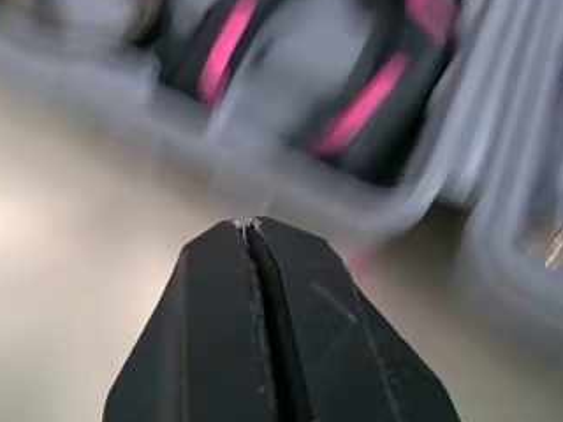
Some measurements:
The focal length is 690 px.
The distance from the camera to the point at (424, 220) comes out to 15 centimeters.
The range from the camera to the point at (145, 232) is 13 centimeters.
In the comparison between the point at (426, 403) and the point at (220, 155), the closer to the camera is the point at (426, 403).
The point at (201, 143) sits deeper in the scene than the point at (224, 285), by 6 centimeters.
